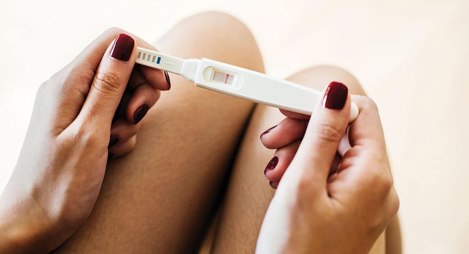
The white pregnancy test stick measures 1.6 cm across.
